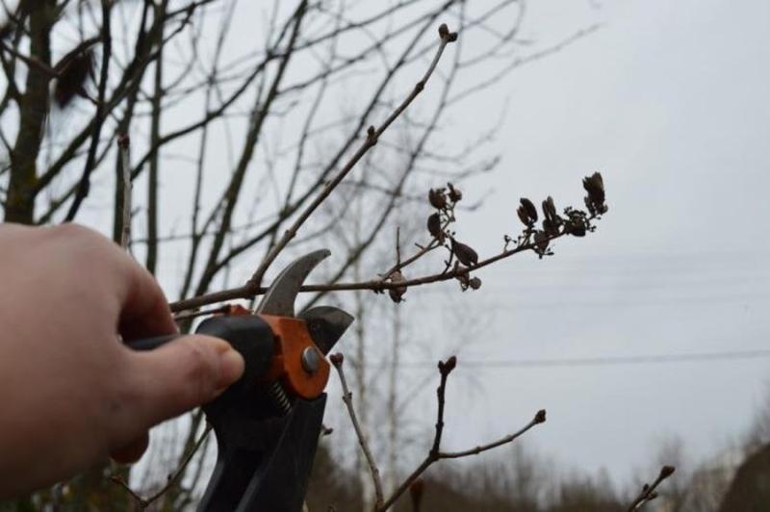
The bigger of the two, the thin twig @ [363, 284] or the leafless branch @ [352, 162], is the thin twig.
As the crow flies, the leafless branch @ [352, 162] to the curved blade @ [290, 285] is 0.092 metres.
